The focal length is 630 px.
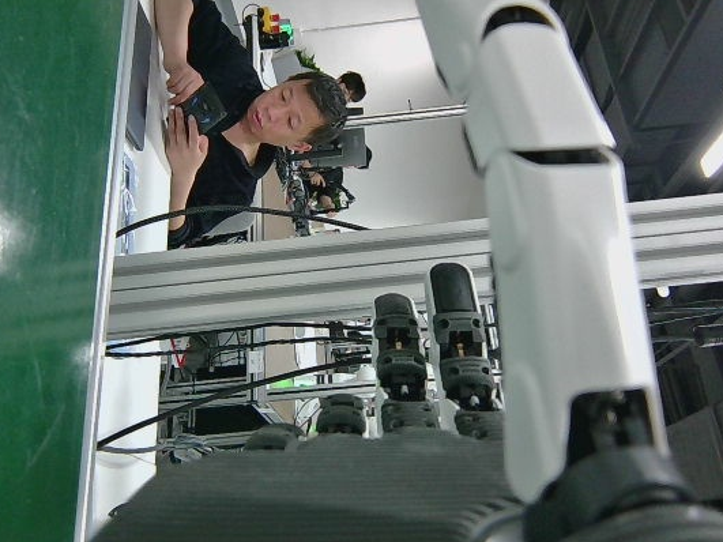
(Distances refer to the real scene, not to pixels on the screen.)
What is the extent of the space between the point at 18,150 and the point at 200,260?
0.223 m

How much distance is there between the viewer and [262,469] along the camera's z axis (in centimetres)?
8.7

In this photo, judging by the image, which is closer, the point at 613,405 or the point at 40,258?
the point at 613,405

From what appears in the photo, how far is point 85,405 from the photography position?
0.303 metres

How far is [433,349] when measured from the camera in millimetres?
222

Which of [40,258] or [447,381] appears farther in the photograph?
[40,258]

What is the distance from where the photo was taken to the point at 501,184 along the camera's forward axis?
0.264 ft

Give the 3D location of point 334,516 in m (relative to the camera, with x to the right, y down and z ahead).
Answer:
(-0.003, 0.029, 0.076)

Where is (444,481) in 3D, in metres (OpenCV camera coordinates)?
(0.011, 0.027, 0.083)

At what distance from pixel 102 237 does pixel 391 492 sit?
30.6 centimetres

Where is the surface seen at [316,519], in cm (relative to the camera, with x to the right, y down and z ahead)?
(-0.5, 3.0, 7.5)

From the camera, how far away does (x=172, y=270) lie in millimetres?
473

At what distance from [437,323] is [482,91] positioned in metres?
0.144

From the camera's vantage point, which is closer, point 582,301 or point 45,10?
point 582,301

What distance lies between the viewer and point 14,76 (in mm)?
257

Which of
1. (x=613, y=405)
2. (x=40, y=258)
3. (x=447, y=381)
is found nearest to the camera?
(x=613, y=405)

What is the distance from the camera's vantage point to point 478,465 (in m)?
0.086

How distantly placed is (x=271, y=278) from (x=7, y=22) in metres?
0.252

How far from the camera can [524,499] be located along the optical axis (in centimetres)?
7.1

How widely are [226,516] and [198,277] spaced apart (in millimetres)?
408

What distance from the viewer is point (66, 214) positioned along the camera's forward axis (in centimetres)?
29.8

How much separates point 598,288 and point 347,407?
0.139 m

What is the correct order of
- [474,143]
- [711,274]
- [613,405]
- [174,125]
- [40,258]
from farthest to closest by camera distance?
[174,125] > [711,274] > [40,258] > [474,143] > [613,405]
